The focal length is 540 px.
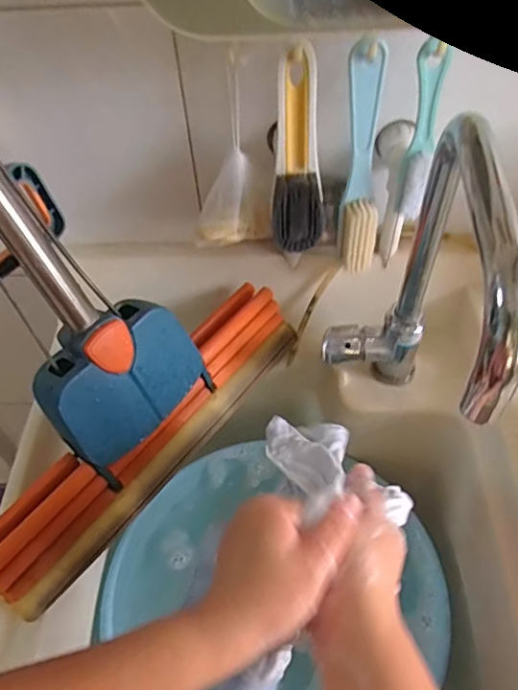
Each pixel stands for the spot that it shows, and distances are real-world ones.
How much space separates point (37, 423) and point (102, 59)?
0.378 meters

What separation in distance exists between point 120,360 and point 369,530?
0.809 feet

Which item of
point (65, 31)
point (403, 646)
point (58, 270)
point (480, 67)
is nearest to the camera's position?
point (403, 646)

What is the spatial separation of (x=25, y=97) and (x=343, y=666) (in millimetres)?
542

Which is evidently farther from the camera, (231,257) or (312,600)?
(231,257)

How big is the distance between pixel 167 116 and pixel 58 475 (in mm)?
393

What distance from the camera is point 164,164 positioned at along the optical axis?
2.013 ft

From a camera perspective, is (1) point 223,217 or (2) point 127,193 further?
(2) point 127,193

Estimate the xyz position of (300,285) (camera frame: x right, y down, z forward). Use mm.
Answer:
(48, -69, 620)

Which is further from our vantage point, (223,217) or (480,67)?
(480,67)

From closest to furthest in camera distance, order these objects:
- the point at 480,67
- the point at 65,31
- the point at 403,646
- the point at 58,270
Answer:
the point at 403,646
the point at 58,270
the point at 65,31
the point at 480,67

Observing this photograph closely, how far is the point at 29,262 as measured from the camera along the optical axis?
1.362 ft

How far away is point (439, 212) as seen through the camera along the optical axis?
0.436m

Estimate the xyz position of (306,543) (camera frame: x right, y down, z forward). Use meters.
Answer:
(0.027, 0.115, 0.312)

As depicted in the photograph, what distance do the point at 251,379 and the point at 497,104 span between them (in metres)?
0.402

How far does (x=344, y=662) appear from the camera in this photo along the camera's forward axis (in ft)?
0.972

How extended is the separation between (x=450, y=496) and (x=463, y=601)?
4.09 inches

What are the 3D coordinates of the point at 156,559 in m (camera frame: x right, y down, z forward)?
(-0.115, 0.240, 0.607)

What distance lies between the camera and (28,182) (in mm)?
425

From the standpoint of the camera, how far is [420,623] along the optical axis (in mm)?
536

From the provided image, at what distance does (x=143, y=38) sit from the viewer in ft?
1.803

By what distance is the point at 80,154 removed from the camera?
577 mm

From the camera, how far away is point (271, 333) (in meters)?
0.602
